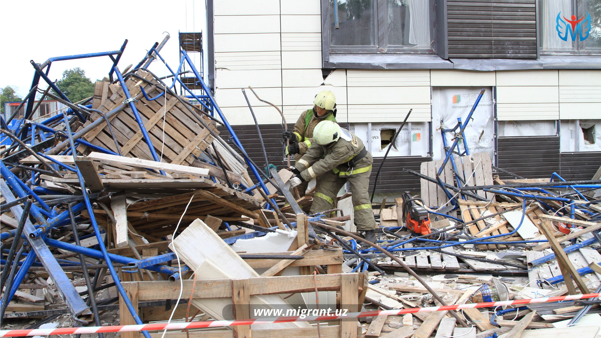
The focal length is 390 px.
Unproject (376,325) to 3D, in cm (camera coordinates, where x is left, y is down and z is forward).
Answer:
(-61, 126, 316)

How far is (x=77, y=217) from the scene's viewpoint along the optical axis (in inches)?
132

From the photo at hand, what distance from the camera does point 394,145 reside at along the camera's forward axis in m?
7.43

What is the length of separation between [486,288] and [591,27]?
7650mm

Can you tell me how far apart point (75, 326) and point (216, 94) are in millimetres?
4967

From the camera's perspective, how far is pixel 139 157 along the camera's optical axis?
4355 mm

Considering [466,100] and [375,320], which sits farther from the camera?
[466,100]

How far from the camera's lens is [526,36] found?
7621 millimetres

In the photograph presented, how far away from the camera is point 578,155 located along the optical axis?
779cm

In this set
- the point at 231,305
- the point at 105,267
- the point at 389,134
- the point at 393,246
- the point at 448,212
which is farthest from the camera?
the point at 389,134

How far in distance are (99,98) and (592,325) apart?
5128 mm

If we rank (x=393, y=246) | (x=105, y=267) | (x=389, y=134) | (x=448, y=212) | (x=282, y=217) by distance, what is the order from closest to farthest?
(x=105, y=267)
(x=282, y=217)
(x=393, y=246)
(x=448, y=212)
(x=389, y=134)

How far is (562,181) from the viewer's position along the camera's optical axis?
658 centimetres

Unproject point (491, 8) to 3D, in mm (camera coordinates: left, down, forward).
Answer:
(-3647, -3063, 7500)

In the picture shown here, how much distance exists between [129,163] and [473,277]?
12.0ft

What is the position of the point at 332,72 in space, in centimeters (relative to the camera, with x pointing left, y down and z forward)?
(-59, -176, 719)

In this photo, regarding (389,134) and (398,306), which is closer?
(398,306)

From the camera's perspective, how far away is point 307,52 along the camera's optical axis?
7.15 m

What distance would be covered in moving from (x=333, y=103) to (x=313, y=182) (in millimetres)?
1952

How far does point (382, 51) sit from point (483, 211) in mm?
3680

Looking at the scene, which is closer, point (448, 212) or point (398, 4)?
point (448, 212)

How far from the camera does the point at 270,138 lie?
712 centimetres

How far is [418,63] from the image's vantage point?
23.9 feet
